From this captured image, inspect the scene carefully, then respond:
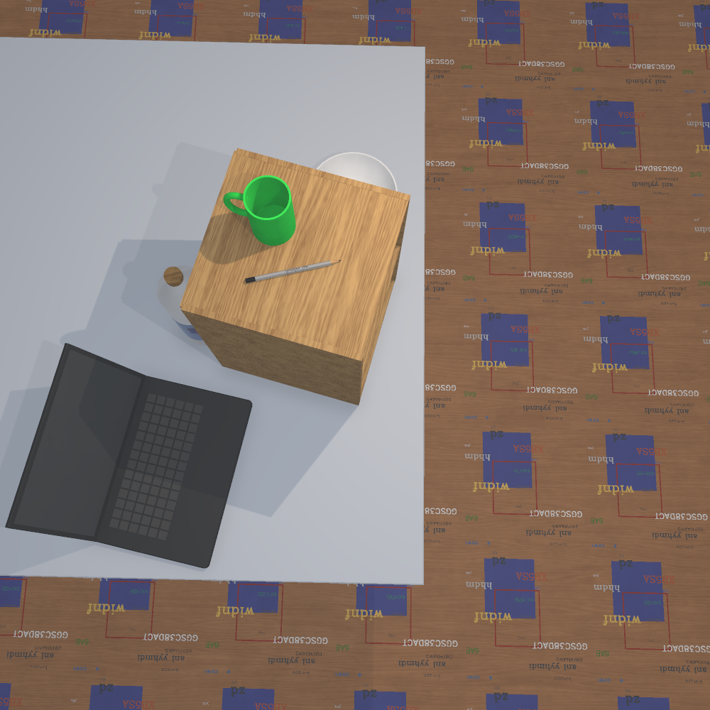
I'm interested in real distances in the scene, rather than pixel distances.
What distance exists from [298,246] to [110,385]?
519 millimetres

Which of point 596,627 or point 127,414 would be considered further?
point 596,627

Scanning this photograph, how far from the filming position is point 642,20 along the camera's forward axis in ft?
8.339

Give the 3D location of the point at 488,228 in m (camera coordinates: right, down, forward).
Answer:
(0.390, -0.372, 2.387)

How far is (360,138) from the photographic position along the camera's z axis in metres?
1.734

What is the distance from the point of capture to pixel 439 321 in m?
2.323

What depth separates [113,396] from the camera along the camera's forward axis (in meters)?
1.539

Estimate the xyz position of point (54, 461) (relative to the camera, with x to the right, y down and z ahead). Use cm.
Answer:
(-53.0, 18.7, 143.6)

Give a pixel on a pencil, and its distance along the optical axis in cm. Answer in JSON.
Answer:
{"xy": [290, 271], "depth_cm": 122.9}

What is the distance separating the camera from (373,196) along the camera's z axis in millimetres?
1264

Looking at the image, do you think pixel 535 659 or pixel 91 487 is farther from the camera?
pixel 535 659

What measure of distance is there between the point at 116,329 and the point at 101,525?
0.388 m

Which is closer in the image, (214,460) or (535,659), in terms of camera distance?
(214,460)

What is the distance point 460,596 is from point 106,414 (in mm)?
1109

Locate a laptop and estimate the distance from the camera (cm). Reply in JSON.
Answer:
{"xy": [130, 461], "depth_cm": 156.7}

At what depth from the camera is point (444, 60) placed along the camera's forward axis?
2.507 meters

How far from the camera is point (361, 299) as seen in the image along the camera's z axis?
1227mm

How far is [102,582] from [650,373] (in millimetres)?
1606

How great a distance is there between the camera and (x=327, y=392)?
156.0 centimetres
